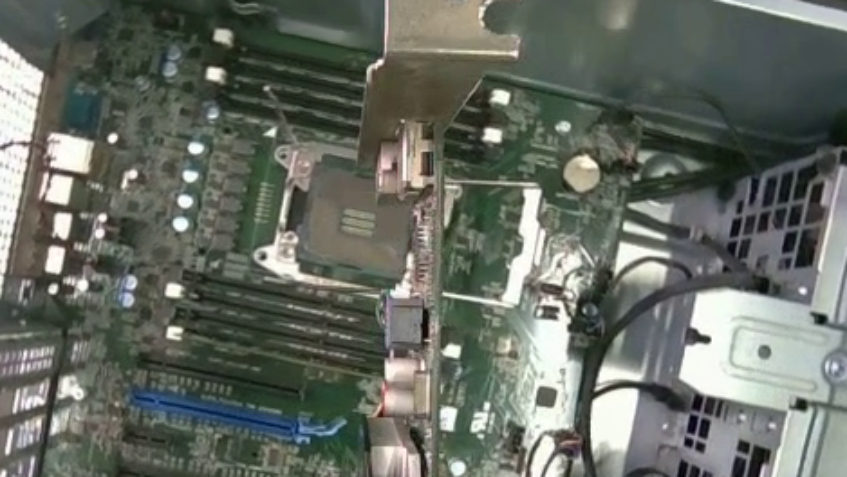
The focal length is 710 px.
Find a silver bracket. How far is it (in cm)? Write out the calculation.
Pixel: (757, 351)
Edges: (770, 407), (791, 302)
Apparent span = sqrt((791 - 770)**2 + (407 - 302)**2) = 107 px
Actual span ~ 4.7 cm
Depth = focal length * actual span / apparent span = 710 * 4.7 / 107 = 31.2 cm
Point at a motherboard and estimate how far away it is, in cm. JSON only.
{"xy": [232, 277], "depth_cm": 38.2}
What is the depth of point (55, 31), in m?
0.320
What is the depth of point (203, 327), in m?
0.382
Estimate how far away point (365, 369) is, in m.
0.386
